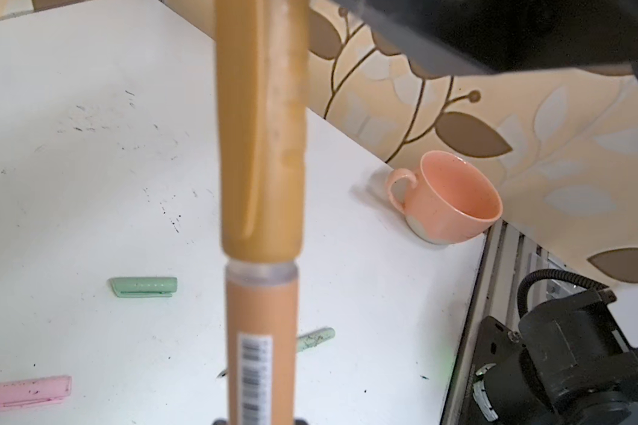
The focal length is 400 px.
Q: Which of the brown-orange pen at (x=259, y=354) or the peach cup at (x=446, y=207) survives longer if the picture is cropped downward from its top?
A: the brown-orange pen
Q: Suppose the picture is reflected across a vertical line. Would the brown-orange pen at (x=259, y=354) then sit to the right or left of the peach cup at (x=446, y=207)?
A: right
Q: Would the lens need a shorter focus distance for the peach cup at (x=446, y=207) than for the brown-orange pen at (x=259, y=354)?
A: no
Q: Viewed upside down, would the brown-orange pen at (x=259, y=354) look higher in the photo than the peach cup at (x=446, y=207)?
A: yes
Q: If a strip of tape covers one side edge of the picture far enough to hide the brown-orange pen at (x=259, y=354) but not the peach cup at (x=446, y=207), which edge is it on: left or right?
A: left
